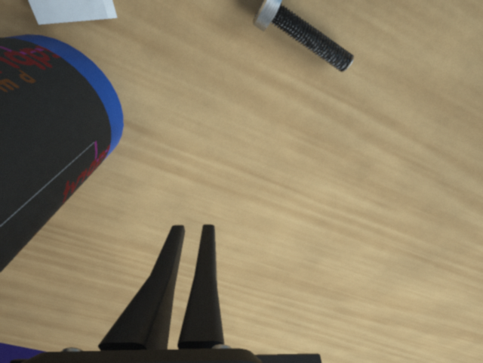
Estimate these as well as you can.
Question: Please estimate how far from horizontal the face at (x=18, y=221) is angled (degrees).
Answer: 90

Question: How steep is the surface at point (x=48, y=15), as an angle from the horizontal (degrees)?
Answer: 0

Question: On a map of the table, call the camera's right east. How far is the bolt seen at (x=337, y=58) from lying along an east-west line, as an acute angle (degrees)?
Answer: 30

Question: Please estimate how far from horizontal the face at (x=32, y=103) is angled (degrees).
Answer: 90

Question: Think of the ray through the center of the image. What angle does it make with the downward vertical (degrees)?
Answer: 34

